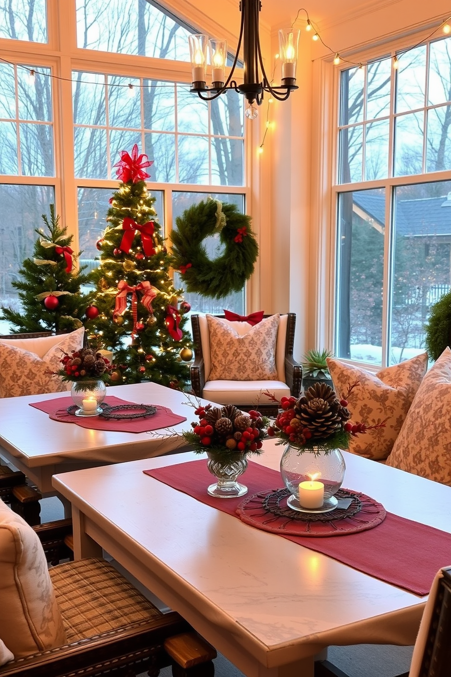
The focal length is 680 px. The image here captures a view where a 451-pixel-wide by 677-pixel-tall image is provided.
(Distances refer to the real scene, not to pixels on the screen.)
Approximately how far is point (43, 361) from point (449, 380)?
2359 mm

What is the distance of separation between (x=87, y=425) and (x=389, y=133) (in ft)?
11.5

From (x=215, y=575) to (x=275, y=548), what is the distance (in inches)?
7.2

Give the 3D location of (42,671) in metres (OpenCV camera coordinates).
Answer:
(-0.32, 0.58, 1.19)

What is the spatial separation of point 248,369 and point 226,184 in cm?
200

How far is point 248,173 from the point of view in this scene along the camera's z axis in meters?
6.14

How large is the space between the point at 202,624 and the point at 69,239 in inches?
157

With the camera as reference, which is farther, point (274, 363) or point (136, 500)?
point (274, 363)

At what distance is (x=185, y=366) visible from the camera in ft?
17.7

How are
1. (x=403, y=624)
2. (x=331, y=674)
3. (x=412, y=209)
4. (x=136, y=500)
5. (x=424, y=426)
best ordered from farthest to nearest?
(x=412, y=209)
(x=424, y=426)
(x=136, y=500)
(x=331, y=674)
(x=403, y=624)

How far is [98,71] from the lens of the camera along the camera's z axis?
5.48m

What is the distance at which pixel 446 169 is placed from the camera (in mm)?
4652

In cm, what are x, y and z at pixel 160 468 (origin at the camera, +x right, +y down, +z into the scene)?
(-20, 41, 212)

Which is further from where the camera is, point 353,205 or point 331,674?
point 353,205

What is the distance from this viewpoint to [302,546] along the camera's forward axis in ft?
4.93

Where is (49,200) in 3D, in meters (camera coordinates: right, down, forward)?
(-1.42, -1.11, 5.47)

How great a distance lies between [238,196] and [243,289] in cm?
85

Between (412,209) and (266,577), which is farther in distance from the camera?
(412,209)

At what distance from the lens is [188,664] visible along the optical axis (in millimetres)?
1276

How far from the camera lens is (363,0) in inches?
197

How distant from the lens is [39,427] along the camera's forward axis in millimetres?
2736

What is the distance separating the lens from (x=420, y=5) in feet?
15.1

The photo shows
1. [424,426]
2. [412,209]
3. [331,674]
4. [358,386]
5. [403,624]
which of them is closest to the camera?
[403,624]
